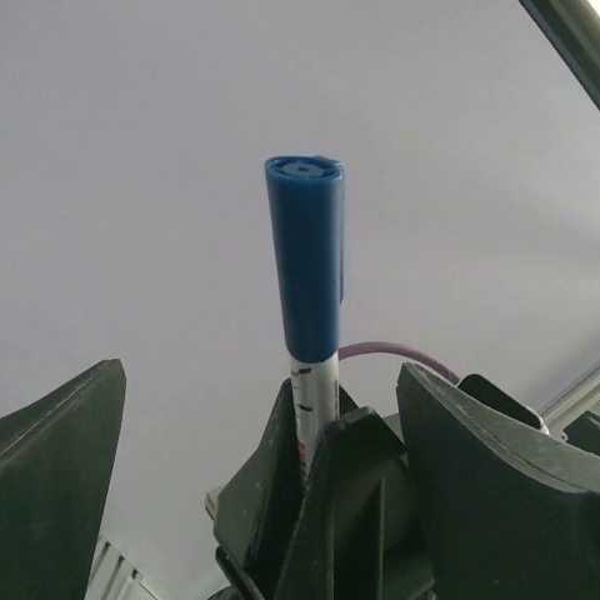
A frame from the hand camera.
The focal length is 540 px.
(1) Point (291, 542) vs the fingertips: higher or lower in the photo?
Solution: In the photo, point (291, 542) appears lower than the fingertips.
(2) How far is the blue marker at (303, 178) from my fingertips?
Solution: It measures 8.0 cm.
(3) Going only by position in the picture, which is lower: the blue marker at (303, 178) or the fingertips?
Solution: In the picture, the fingertips appear lower than the blue marker at (303, 178).
